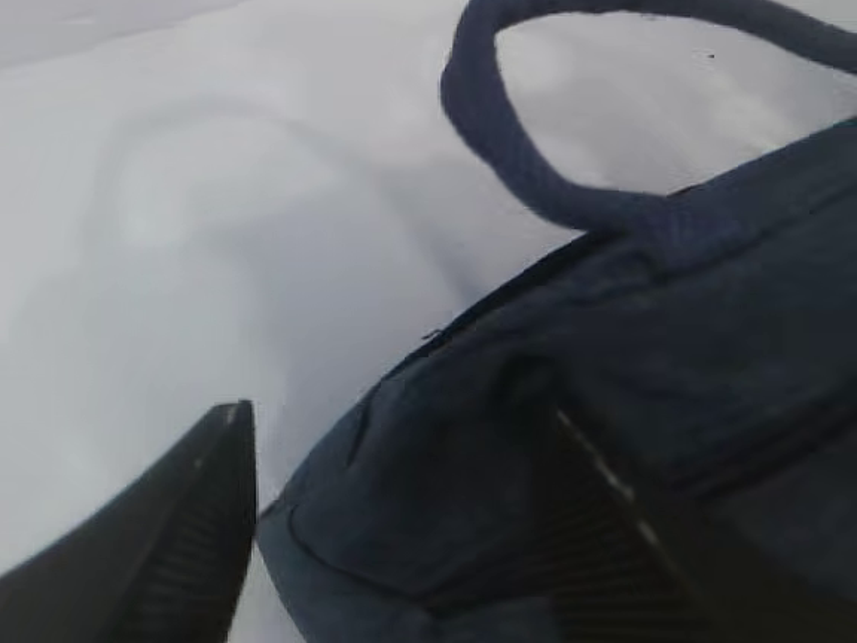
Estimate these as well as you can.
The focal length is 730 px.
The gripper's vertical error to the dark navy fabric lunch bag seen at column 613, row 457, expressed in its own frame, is 1.4 cm up.
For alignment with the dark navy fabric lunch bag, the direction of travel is right.
